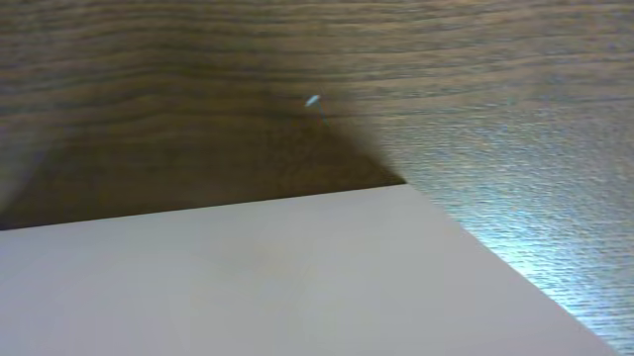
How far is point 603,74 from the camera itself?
0.126 m

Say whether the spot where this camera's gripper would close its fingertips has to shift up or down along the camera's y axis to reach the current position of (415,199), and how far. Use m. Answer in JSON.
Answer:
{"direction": "up", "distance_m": 0.026}

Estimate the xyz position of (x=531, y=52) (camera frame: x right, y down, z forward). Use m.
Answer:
(0.085, -0.049, 0.125)

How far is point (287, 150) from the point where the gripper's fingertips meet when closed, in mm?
60

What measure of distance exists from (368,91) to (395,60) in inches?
0.62

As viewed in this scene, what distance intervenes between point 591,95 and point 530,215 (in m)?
0.054

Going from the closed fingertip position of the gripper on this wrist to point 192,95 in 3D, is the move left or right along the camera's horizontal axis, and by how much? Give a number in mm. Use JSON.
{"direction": "left", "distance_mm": 48}

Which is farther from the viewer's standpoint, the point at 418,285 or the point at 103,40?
the point at 103,40

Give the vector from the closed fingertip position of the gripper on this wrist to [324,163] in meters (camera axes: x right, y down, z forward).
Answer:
(0.004, -0.040, 0.038)

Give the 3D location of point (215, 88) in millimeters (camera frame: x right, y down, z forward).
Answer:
(-39, -35, 128)

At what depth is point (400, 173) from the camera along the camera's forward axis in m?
0.134

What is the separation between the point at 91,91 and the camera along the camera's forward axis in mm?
128

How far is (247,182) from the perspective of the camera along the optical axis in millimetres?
135

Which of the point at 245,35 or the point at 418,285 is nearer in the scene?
the point at 418,285

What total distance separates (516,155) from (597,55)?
4.8cm

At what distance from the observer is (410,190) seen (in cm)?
13.0

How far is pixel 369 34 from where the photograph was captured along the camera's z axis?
0.406ft

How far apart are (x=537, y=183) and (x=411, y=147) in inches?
2.22

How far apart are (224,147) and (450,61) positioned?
0.317 feet

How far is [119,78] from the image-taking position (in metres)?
0.127

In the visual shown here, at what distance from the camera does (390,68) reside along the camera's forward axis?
0.414 ft

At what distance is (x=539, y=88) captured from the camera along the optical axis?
128 mm

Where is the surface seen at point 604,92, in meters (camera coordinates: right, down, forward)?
(0.117, -0.034, 0.128)

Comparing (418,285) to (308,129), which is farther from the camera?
(308,129)

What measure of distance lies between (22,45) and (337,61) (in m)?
0.124
